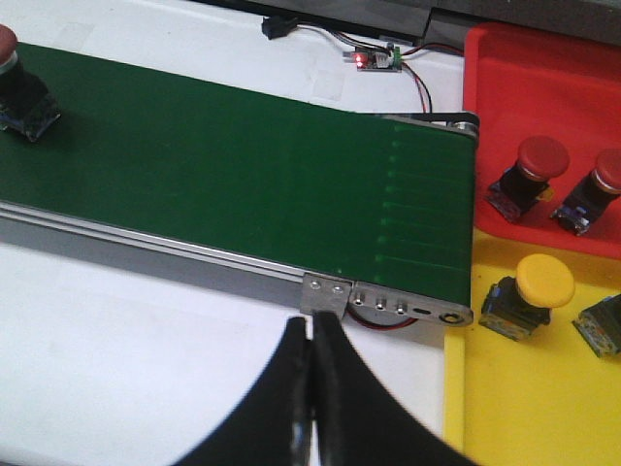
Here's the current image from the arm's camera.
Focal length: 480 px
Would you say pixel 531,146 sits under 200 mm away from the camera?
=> no
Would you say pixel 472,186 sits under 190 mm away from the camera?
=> no
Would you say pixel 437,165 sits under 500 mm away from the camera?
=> yes
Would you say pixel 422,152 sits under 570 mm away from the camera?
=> yes
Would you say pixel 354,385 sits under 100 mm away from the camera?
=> yes
